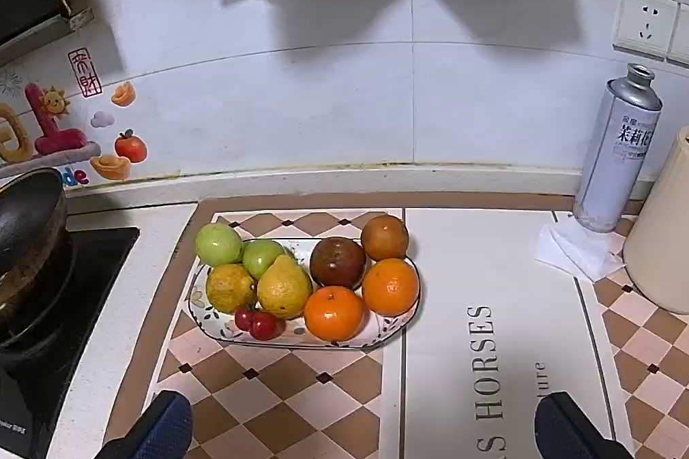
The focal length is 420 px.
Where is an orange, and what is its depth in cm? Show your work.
Position in the image: (389, 287)
Edges: (364, 277), (417, 297)
Size in the image = √((417 − 364)² + (297 − 277)²) = 57 px
Physical size ≈ 6.0 cm
Depth = focal length × physical size ÷ size in the image = 420 × 6.0 ÷ 57 = 44.2 cm
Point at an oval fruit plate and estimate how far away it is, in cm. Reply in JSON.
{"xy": [219, 324], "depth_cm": 47.8}
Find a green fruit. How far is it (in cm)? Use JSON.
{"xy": [219, 244], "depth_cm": 48.5}
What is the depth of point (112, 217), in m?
0.658
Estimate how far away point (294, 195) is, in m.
0.641
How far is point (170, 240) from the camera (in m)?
0.602
